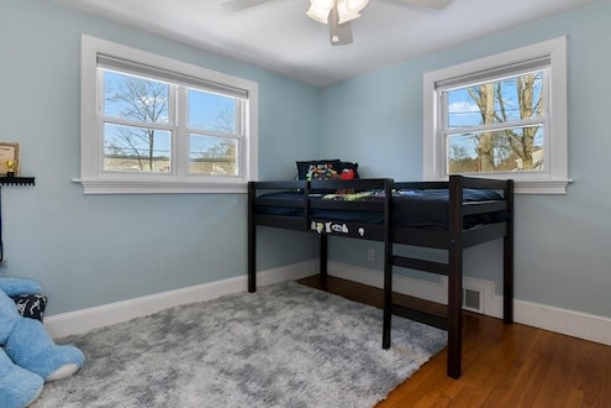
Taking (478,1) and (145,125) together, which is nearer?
(478,1)

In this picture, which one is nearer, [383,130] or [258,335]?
[258,335]

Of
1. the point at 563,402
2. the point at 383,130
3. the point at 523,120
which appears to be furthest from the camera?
the point at 383,130

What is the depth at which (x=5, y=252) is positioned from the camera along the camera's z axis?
1888 mm

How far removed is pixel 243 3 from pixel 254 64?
56.4 inches

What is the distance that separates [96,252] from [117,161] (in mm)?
641

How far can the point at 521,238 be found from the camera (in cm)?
222

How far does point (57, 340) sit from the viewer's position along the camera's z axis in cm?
202

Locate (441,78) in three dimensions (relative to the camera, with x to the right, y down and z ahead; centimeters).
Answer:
(111, -102, 253)

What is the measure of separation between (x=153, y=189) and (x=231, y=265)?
36.4 inches

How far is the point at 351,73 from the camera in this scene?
3.11m

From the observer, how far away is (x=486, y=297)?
2382 mm

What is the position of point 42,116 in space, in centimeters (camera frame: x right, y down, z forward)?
(-158, -53, 196)

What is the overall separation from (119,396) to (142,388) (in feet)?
0.30

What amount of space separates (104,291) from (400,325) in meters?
2.01

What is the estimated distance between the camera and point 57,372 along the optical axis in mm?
1598

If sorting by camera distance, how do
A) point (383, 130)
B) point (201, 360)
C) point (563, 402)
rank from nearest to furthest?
point (563, 402)
point (201, 360)
point (383, 130)

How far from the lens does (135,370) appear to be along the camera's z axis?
5.59 ft

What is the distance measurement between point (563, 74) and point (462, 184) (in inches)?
47.2

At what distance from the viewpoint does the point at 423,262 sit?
1735 mm

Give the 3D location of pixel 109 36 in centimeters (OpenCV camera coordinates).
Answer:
(-132, -114, 216)

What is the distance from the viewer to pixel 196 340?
79.3 inches

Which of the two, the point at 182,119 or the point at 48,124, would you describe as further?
the point at 182,119
